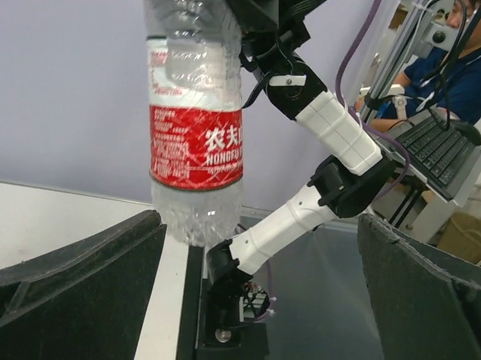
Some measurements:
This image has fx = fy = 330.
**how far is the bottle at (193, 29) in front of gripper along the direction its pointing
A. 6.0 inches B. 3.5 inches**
B

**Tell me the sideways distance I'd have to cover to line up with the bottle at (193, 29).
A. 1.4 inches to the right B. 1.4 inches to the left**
B

